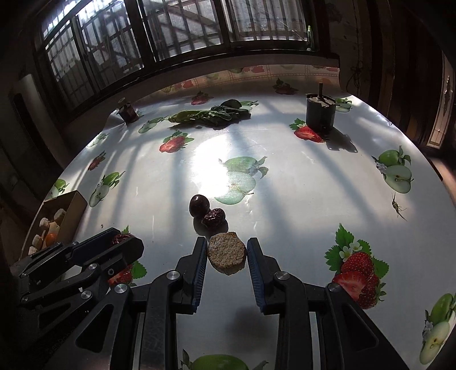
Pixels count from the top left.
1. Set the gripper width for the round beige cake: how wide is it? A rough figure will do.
25 mm
